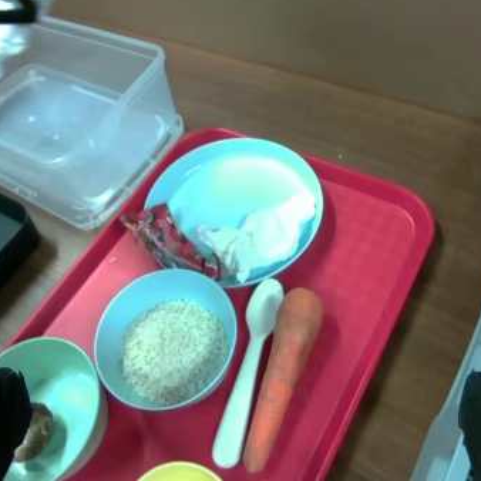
If I flick the red tray at (357, 265) sideways toward whichever left-or-right border of the image is closest, does it go right or left?
right

If the carrot were slid left in the camera's view with the gripper held still, would the two get closer?
yes

Cutting the print down the middle and keeping only the right piece, would you still have most of the pale blue-white bowl at (168, 283)?
no

